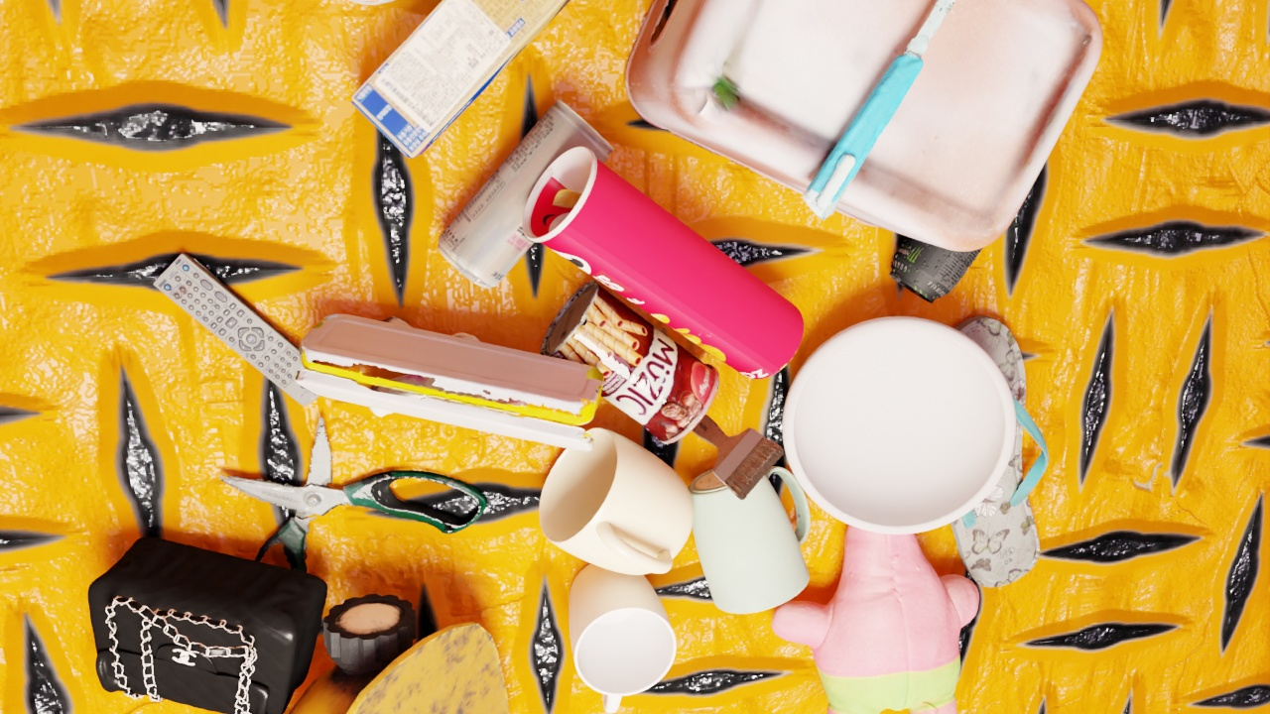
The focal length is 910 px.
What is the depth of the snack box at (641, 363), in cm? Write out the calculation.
Edge pixels: (558, 312), (704, 418)
True size across the view ~ 13.6 cm
Size in the image = sqrt((704 - 558)**2 + (418 - 312)**2) = 180 px
Distance from the camera = focal length * true size / size in the image = 910 * 13.6 / 180 = 68.8 cm
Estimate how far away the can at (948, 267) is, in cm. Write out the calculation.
Edge pixels: (890, 270), (1042, 197)
True size across the view ~ 13.1 cm
Size in the image = sqrt((1042 - 890)**2 + (270 - 197)**2) = 169 px
Distance from the camera = focal length * true size / size in the image = 910 * 13.1 / 169 = 70.5 cm
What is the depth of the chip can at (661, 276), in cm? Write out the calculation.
Edge pixels: (537, 179), (797, 349)
True size across the view ~ 22.1 cm
Size in the image = sqrt((797 - 537)**2 + (349 - 179)**2) = 311 px
Distance from the camera = focal length * true size / size in the image = 910 * 22.1 / 311 = 64.7 cm
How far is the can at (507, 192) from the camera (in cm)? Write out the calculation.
Edge pixels: (586, 120), (456, 270)
True size across the view ~ 14.0 cm
Size in the image = sqrt((586 - 456)**2 + (270 - 120)**2) = 198 px
Distance from the camera = focal length * true size / size in the image = 910 * 14.0 / 198 = 64.3 cm
